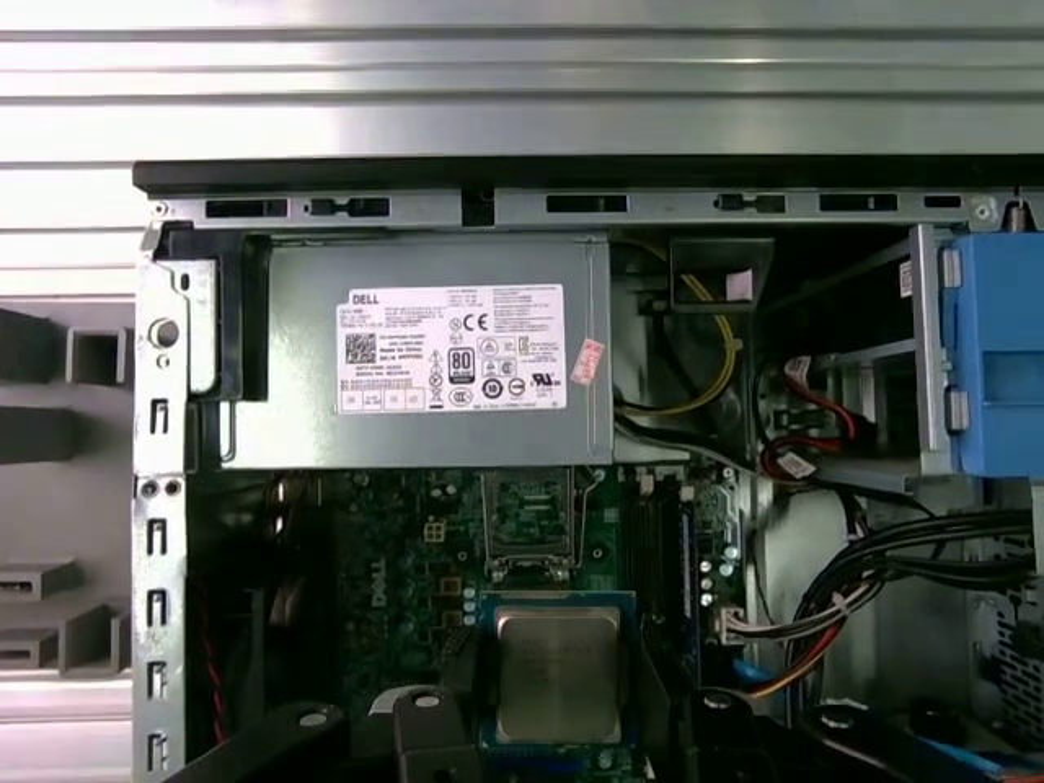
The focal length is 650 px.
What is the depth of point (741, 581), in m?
0.363
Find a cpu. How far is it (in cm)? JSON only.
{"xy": [558, 671], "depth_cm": 15.1}
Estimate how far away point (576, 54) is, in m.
0.389
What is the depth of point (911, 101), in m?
0.391
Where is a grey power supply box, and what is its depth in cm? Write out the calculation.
Position in the image: (434, 349)
Endpoints: (270, 353), (609, 348)
Span in the image = √((609 − 270)² + (353 − 348)²) = 339 px
Actual span ≈ 11.6 cm
Distance = focal length × actual span / span in the image = 650 × 11.6 / 339 = 22.2 cm
